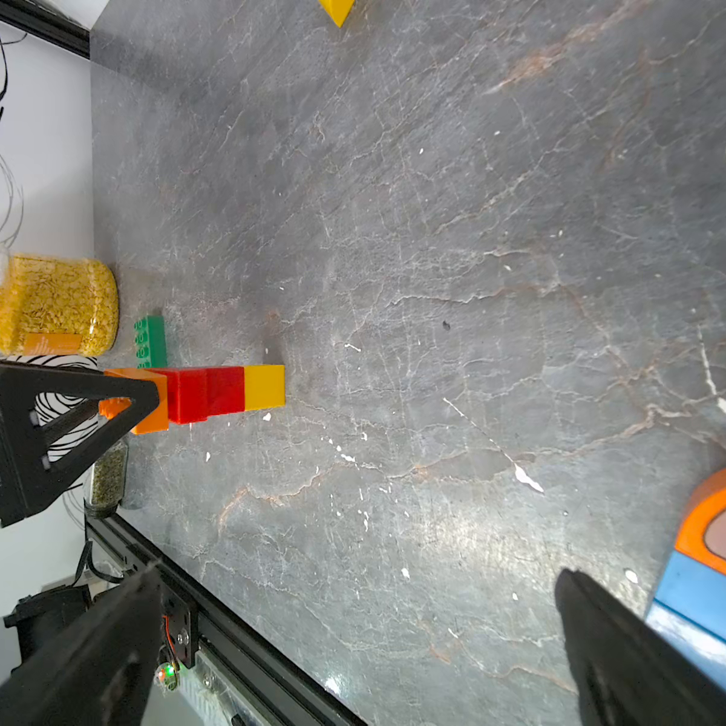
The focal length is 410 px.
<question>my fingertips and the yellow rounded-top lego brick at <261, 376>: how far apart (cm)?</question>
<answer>23.7 cm</answer>
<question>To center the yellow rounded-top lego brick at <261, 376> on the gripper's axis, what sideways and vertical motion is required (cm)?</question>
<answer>8.0 cm to the left and 6.2 cm down</answer>
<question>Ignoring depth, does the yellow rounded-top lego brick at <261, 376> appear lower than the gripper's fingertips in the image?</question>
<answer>no</answer>
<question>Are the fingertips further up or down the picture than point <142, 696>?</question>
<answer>up</answer>
